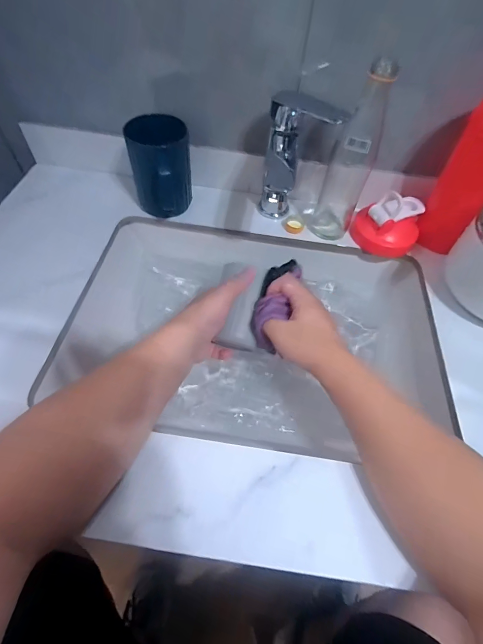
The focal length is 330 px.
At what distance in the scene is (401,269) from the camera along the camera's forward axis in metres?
0.514

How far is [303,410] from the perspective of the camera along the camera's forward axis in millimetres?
446

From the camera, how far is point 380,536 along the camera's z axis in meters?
0.286

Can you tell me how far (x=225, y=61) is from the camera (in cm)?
40.8

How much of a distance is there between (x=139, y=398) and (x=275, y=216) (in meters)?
0.350

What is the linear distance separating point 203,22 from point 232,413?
47.3cm

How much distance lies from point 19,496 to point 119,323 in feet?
0.917

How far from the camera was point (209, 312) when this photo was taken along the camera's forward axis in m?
0.364

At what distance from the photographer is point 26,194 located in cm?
50.2

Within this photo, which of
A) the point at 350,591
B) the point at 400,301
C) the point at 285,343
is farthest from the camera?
the point at 350,591

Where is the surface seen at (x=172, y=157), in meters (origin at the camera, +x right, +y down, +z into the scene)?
(-0.087, -0.209, 0.419)

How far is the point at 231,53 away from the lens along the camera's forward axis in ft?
1.312

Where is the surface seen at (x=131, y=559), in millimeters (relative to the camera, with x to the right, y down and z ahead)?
(-309, 671, 934)

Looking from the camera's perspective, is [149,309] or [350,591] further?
[350,591]

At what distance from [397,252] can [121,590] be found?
3.318 ft

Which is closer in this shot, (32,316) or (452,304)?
(32,316)

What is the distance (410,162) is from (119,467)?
1.769 ft

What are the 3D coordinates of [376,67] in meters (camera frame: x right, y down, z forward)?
(0.135, -0.254, 0.330)

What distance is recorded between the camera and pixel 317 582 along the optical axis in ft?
2.902

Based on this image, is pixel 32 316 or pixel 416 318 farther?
pixel 416 318

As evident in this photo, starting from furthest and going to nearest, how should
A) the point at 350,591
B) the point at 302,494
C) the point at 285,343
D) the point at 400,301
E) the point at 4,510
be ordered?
the point at 350,591, the point at 400,301, the point at 285,343, the point at 302,494, the point at 4,510

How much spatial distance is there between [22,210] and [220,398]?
15.54 inches

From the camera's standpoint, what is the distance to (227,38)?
38.9cm
